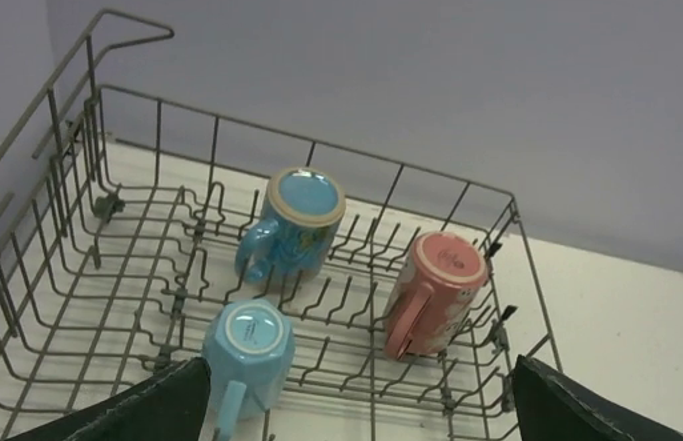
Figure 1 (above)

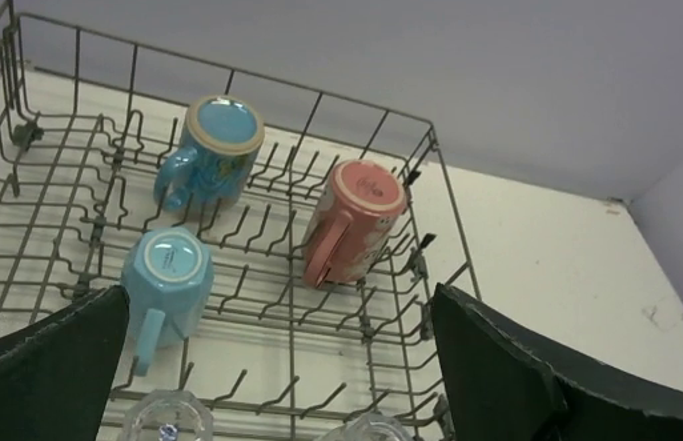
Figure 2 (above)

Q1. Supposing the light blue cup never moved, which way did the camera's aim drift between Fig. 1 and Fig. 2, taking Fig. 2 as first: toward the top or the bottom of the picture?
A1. The top

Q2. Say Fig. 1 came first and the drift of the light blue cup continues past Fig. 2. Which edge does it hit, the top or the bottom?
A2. The top

